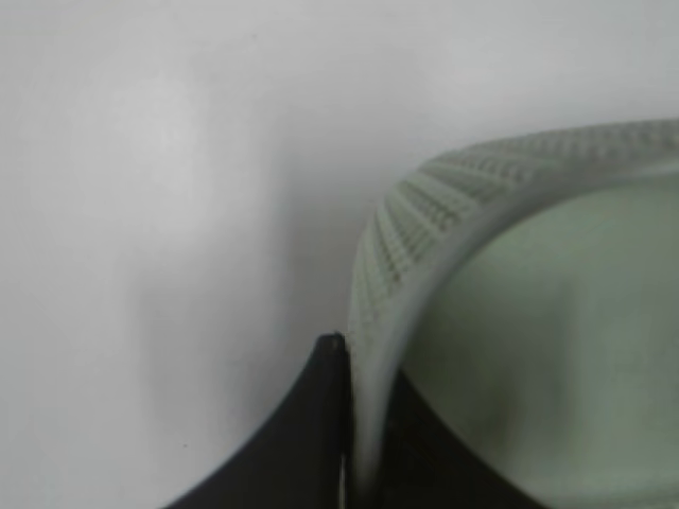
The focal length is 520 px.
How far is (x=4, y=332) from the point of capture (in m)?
0.187

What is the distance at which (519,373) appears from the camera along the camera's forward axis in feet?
0.570

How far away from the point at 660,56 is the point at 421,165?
0.298 feet

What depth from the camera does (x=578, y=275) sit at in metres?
0.168

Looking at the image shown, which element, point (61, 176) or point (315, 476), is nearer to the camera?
point (315, 476)

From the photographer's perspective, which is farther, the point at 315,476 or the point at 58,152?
the point at 58,152

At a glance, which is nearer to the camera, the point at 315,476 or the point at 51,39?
the point at 315,476

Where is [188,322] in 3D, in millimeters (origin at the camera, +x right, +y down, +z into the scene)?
(-57, 30, 191)

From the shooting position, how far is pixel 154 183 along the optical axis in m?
0.181

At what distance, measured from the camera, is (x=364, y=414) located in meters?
0.093

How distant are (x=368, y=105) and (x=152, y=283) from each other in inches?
3.92

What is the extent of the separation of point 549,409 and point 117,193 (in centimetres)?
16.5

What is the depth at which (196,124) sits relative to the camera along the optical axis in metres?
0.178

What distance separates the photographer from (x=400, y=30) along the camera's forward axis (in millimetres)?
177

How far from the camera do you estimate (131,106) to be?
0.576 feet

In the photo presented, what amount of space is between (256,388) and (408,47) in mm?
136

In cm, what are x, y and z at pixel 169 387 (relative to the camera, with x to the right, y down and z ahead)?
(-6.5, 5.5, 19.5)
